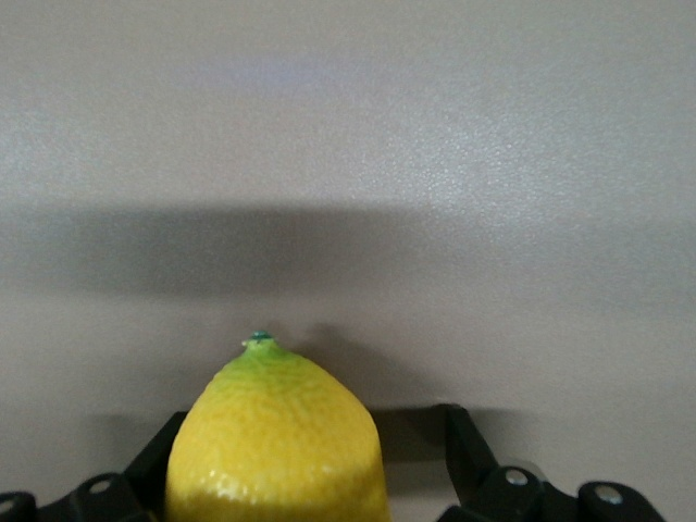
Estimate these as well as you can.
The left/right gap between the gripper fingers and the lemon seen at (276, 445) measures 0.3in left.
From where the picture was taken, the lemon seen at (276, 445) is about 4.0in away.
